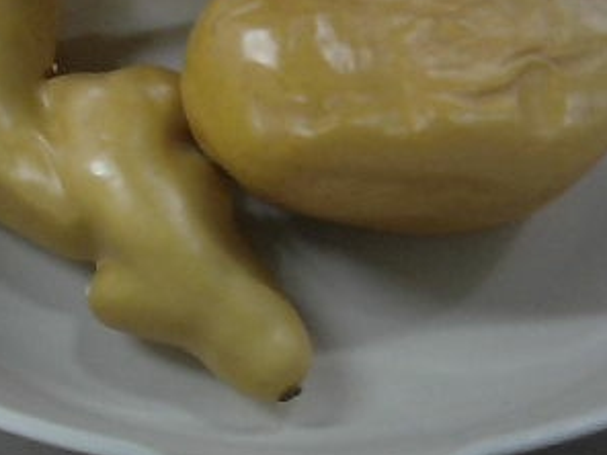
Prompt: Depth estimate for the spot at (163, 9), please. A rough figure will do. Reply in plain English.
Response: That's 24 cm.

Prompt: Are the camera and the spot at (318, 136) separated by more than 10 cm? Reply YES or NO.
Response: YES

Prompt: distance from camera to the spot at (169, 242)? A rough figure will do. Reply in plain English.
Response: I'd estimate 19 cm.

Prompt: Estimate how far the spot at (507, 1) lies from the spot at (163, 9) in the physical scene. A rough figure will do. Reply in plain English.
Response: About 9 cm.

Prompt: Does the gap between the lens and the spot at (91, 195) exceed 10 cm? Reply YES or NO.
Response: YES

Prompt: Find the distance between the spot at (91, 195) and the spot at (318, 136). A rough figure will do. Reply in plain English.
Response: Best guess: 5 cm.

